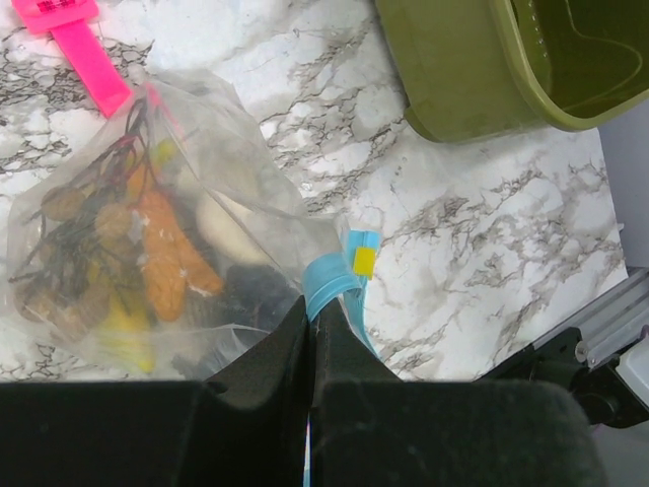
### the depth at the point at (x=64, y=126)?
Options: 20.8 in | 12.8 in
12.8 in

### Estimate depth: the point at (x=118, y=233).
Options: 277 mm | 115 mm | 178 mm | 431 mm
277 mm

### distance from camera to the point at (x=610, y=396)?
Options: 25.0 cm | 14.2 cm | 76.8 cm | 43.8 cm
43.8 cm

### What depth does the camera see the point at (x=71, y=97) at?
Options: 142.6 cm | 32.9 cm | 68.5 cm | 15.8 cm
32.9 cm

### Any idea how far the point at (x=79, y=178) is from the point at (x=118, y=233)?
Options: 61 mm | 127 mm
61 mm

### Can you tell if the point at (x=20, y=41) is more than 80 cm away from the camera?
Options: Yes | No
No

